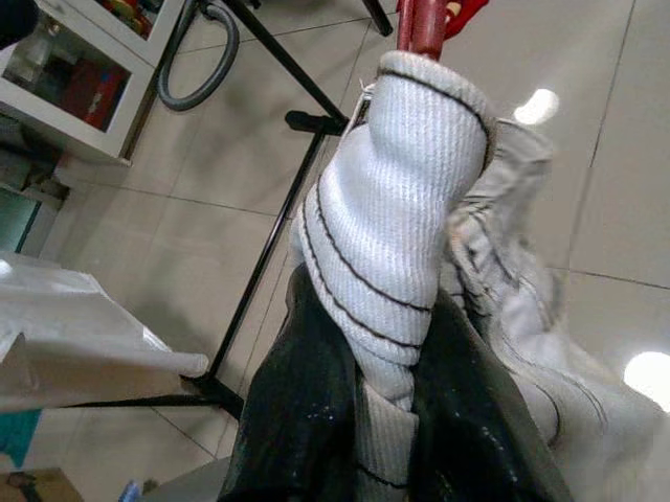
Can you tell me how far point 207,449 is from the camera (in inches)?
36.29

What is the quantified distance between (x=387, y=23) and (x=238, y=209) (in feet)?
1.834

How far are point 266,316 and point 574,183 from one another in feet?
2.102

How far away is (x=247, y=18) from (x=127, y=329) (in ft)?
1.862

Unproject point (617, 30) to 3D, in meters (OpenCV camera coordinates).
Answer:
(0.476, -0.374, 0.720)

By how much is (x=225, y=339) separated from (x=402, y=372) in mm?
939

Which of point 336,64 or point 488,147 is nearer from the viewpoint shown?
point 488,147

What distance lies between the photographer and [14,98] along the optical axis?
113.5 cm

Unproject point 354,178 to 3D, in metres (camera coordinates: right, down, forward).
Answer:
(0.002, -0.011, 0.064)

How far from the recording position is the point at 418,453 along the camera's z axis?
0.060m

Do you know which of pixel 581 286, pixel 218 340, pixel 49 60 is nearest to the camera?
pixel 581 286

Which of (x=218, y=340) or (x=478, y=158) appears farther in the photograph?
(x=218, y=340)

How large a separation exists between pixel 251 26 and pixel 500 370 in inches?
29.18

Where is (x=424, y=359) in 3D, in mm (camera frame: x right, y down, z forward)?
(13, 17, 63)

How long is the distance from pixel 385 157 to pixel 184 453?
107.7 centimetres

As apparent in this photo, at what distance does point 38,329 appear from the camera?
56.2cm

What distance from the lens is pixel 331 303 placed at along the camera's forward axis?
6.4cm

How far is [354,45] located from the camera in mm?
1006

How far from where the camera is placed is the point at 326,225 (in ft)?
0.219

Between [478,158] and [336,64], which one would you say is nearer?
[478,158]

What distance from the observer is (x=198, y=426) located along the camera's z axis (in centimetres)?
95.6

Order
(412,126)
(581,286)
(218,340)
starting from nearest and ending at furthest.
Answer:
(412,126) < (581,286) < (218,340)

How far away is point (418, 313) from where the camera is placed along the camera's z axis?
0.198 feet
